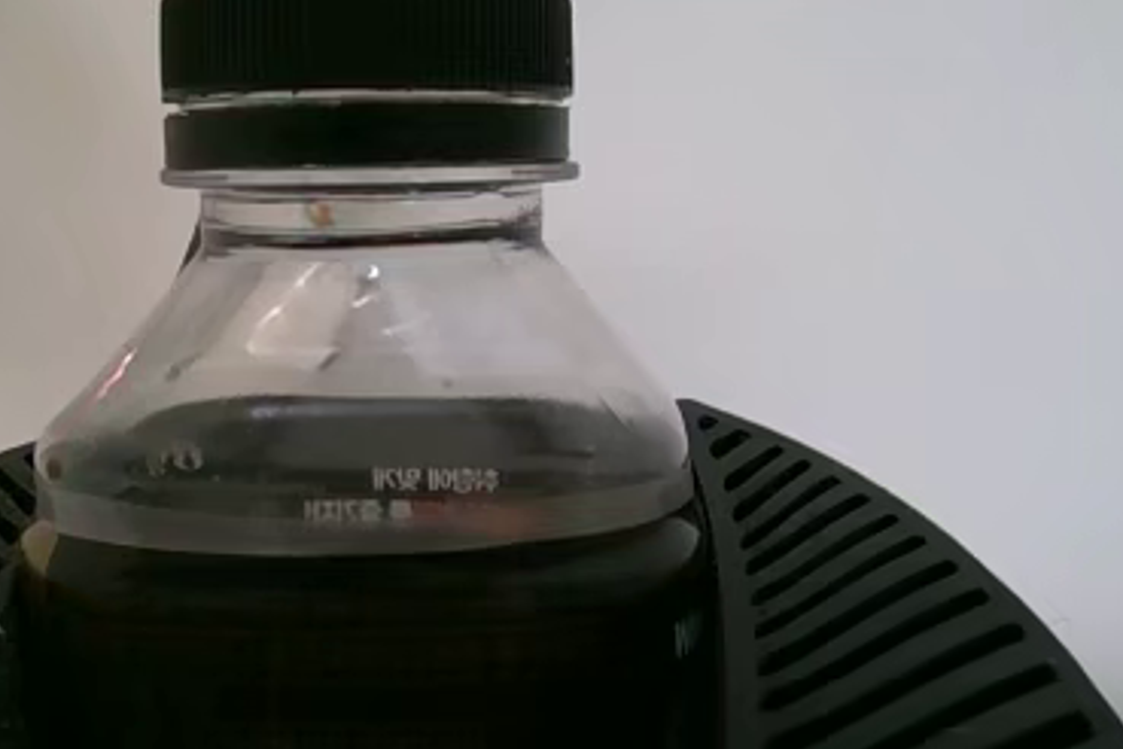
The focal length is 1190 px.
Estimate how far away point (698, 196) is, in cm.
70.7
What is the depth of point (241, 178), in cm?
10.1
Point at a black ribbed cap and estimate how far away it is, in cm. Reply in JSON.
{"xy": [287, 22], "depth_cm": 9.6}
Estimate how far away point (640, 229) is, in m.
0.732
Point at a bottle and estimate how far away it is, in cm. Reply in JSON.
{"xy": [360, 589], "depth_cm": 8.8}
